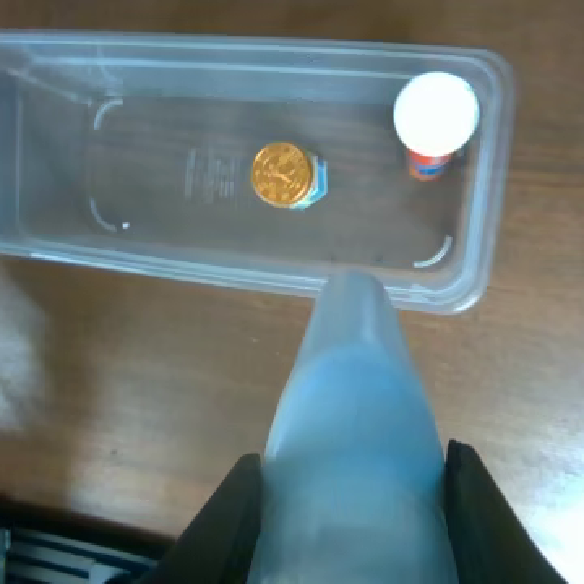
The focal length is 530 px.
Input: If the white cap near <437, 103> and the gold lid swapped places, on which side of the white cap near <437, 103> would the gold lid then be in the image, right or left?
(1) left
(2) right
Output: (2) right
Input: Does the white cap near <437, 103> fall inside the right half of the frame?
(1) no
(2) yes
Output: (2) yes
